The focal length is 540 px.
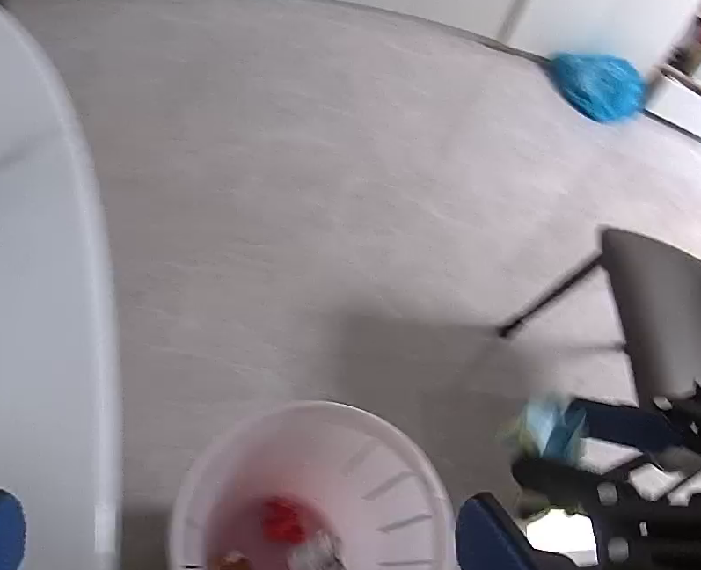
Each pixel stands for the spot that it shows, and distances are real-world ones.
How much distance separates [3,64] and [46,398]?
0.275 metres

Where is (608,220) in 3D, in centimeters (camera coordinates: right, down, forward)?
(88.7, -23.9, 169.8)

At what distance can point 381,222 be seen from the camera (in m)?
1.361

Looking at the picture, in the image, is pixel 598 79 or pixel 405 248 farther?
pixel 598 79

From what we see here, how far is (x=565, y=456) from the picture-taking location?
0.207 metres

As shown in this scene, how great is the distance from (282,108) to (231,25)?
18.09 inches

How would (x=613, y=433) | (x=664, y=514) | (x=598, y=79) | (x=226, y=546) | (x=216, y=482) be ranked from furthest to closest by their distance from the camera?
(x=598, y=79) → (x=226, y=546) → (x=216, y=482) → (x=613, y=433) → (x=664, y=514)

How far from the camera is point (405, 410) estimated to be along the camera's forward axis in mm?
1107

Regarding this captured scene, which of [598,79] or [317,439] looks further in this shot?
[598,79]

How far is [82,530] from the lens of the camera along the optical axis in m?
0.192

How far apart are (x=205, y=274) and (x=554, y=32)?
1.778 metres

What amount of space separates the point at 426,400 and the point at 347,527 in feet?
1.775

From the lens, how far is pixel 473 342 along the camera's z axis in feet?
4.108

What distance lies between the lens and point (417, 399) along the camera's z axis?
1.129 metres

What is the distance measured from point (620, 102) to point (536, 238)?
3.279ft

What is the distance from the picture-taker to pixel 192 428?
0.955 metres

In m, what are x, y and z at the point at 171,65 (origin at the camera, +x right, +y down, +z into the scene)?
(-0.505, -0.680, 1.488)

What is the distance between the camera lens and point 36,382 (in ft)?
0.719

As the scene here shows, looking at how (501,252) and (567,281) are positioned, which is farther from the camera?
(501,252)

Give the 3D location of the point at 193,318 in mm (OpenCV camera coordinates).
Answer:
(-321, 67, 1077)

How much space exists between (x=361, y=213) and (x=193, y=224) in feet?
1.362

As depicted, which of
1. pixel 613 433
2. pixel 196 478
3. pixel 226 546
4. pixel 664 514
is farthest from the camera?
pixel 226 546

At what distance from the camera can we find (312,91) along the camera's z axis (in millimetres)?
1572
